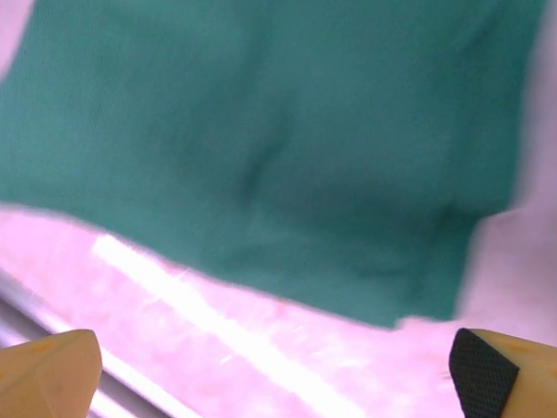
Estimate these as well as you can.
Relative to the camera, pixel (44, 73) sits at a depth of 21.2 centimeters.
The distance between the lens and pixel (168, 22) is 19.9 centimeters.
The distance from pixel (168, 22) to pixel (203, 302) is 15.9 centimeters.
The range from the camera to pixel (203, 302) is 20.9 centimeters.
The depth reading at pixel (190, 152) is 20.3 centimeters.
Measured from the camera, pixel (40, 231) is 21.3 centimeters away.
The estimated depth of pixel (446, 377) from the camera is 20.3 centimeters.
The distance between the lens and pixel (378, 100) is 19.4 centimeters.
